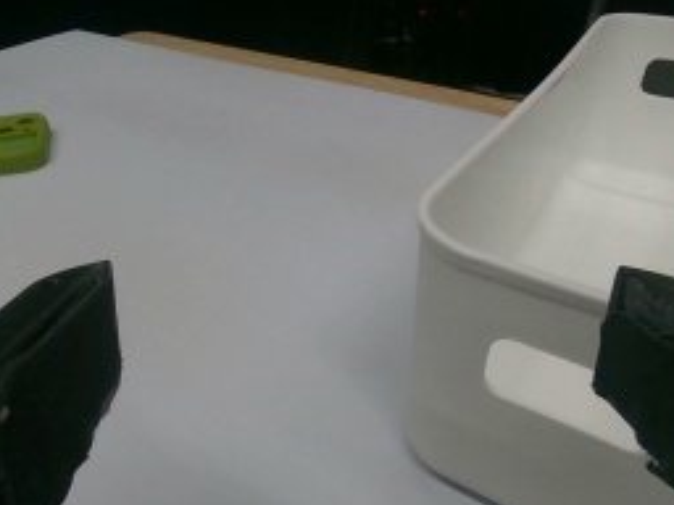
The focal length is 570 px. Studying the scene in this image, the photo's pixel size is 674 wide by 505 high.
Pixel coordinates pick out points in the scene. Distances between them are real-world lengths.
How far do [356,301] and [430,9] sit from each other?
1882 mm

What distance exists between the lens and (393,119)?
44.4 centimetres

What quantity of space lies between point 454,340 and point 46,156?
13.05 inches

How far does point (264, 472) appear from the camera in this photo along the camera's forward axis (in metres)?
0.192

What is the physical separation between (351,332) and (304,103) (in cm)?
27.2

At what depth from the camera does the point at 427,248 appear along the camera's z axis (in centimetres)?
14.2

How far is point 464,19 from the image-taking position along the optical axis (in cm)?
186.2

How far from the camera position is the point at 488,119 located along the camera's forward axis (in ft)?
1.472

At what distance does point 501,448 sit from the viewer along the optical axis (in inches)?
6.36

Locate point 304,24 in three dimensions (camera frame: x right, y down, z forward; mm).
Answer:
(-93, -633, 1593)

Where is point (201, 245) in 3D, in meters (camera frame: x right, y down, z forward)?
(-0.072, -0.003, 0.300)

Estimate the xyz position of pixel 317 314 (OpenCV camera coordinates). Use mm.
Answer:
(-9, 28, 258)

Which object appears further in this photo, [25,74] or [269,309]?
[25,74]

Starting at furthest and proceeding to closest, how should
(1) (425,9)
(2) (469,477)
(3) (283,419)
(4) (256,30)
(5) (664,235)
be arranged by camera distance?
1. (1) (425,9)
2. (4) (256,30)
3. (5) (664,235)
4. (3) (283,419)
5. (2) (469,477)

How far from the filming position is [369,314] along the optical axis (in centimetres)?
25.9

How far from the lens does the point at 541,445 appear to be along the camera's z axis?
0.501 ft

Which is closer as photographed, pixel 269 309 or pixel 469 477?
pixel 469 477

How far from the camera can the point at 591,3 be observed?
1.573m

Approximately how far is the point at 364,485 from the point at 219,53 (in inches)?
21.84

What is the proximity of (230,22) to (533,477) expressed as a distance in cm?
161.1

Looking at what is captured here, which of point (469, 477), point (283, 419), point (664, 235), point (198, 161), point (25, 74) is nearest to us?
point (469, 477)

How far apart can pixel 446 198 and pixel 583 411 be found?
11.4 cm

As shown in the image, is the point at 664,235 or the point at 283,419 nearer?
the point at 283,419
